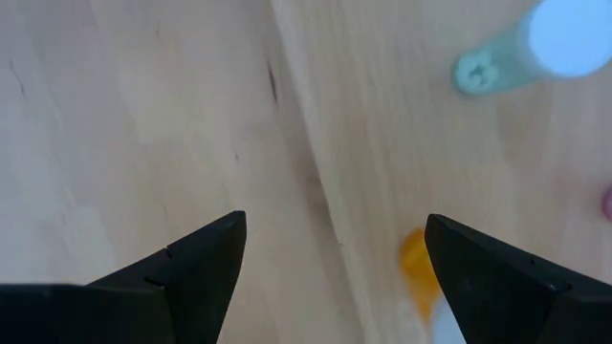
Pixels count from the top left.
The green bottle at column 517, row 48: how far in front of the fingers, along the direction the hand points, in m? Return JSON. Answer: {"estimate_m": 0.008}
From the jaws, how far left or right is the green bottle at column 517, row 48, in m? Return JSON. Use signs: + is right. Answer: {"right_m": 0.056}
